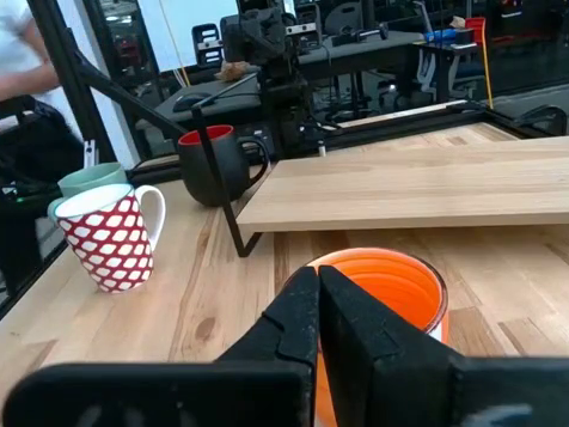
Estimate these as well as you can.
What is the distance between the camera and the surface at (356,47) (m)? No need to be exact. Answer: Estimated at 1.04 meters.
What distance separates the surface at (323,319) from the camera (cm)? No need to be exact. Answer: I'd estimate 9 centimeters.
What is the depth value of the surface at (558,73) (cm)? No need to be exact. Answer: I'd say 339 centimeters.
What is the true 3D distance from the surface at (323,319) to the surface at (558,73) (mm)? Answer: Around 4270 millimeters, point to point.
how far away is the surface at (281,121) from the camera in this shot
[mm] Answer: I'd estimate 711 millimeters.
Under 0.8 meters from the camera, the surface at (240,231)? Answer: yes
